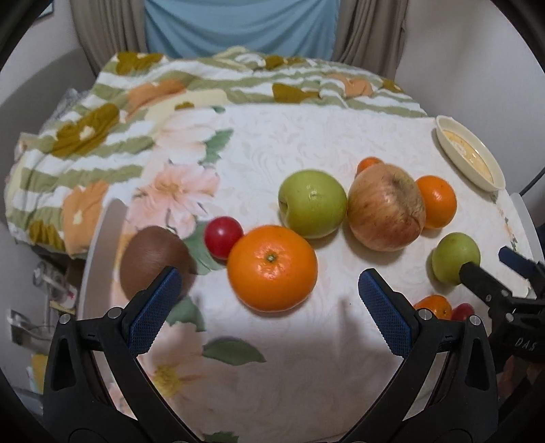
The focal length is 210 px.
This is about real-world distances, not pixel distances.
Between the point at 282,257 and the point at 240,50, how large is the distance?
4.115 feet

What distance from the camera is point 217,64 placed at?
714 mm

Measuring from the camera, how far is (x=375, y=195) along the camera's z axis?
133mm

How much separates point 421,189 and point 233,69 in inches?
34.05

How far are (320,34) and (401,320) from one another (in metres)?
1.644

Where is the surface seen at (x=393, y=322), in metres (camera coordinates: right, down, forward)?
(0.051, 0.048, 0.067)

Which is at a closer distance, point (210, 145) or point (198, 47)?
point (210, 145)

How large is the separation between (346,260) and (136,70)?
104.4 centimetres

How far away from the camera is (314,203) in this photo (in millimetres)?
141

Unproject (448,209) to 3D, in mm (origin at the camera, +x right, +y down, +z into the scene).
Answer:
(173, 1, 150)

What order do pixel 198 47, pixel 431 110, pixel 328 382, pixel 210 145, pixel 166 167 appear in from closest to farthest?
pixel 328 382 < pixel 166 167 < pixel 210 145 < pixel 431 110 < pixel 198 47

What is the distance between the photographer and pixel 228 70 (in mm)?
723

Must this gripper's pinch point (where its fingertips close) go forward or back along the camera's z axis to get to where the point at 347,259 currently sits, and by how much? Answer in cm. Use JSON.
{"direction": "forward", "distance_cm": 3.3}

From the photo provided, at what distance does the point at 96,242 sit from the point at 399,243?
0.228m

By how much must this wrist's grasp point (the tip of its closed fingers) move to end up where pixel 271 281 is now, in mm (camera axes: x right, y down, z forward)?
(0, 7, -16)

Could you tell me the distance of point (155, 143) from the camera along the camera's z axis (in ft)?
0.770

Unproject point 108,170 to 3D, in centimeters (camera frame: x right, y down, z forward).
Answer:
(-47.2, -11.1, 46.8)

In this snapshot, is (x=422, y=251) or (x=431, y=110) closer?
(x=422, y=251)

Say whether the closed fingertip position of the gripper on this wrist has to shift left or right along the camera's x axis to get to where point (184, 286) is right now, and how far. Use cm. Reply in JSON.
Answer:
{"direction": "left", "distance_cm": 6.7}

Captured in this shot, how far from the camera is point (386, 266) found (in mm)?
160

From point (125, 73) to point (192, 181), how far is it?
3.040 feet

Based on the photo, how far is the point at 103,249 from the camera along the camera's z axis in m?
0.126

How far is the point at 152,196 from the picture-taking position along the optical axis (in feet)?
0.625

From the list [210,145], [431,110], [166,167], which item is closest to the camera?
[166,167]

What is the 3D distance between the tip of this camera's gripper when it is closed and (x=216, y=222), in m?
0.052

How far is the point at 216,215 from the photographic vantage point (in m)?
0.183

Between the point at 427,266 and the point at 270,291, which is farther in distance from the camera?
the point at 427,266
